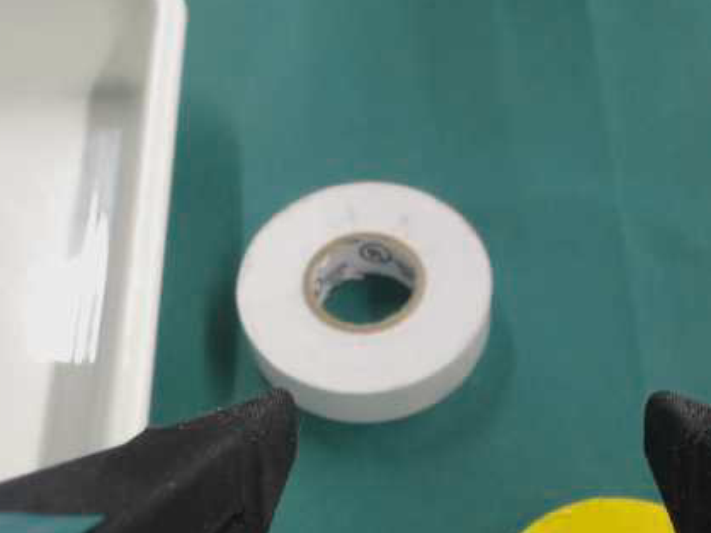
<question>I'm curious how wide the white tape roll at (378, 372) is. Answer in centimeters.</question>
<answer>7.4</answer>
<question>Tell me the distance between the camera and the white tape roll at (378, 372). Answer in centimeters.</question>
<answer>30.6</answer>
